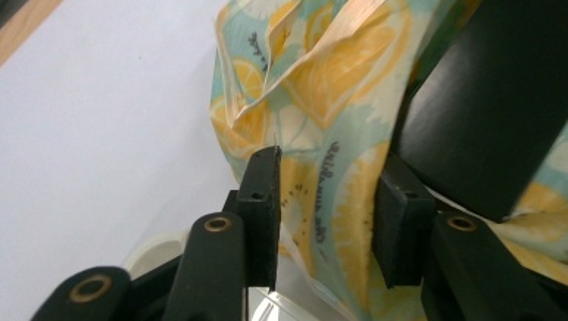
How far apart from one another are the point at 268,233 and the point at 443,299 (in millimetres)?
40

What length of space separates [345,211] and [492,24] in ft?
0.324

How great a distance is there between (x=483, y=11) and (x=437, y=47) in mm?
23

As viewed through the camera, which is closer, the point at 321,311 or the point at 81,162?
the point at 321,311

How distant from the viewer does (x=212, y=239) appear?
6.6cm

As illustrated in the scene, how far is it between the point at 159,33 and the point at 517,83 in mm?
227

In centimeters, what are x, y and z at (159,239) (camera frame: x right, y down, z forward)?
(-5.5, 3.5, 14.1)

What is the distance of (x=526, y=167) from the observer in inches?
4.07

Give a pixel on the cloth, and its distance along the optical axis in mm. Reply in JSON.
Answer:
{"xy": [328, 199], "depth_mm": 90}

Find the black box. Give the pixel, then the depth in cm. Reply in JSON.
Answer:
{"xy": [506, 89], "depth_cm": 11.2}

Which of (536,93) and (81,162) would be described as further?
(81,162)

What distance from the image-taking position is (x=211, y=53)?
0.720 feet

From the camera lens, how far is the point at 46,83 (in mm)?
247

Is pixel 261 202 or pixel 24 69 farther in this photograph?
pixel 24 69

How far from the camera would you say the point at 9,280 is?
0.196m

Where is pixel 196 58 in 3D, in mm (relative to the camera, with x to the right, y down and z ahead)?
(-61, -71, 221)

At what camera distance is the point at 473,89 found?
11.5 cm

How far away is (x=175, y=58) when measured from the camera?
22.5 cm

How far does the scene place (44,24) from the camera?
27.1 centimetres
